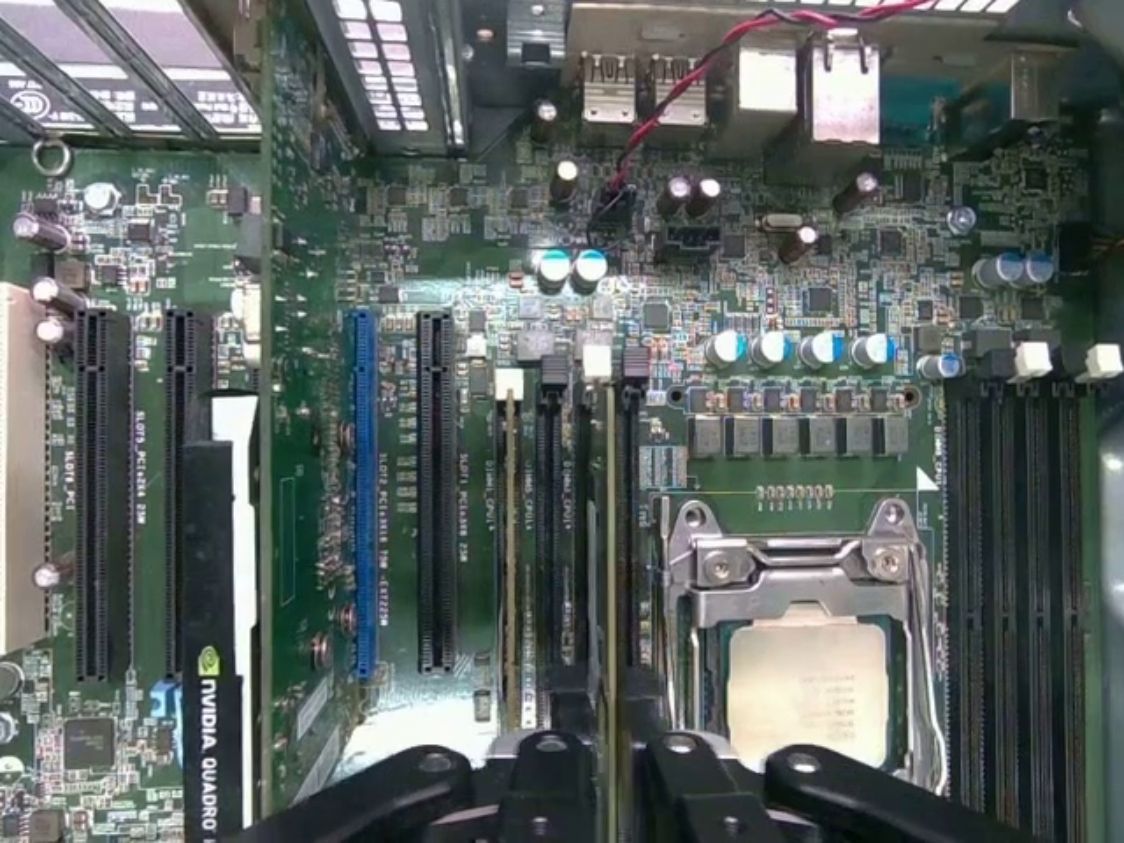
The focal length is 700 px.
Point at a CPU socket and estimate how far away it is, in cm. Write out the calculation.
Location: (805, 677)
Edge pixels: (661, 645), (931, 645)
Size in the image = 931 - 661 = 270 px
Physical size ~ 7.4 cm
Depth = focal length * physical size / size in the image = 700 * 7.4 / 270 = 19.2 cm
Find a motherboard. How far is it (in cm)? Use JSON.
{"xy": [439, 213], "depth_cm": 18.2}
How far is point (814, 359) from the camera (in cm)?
18.3
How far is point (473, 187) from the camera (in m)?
0.183
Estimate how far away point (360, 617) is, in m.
0.168
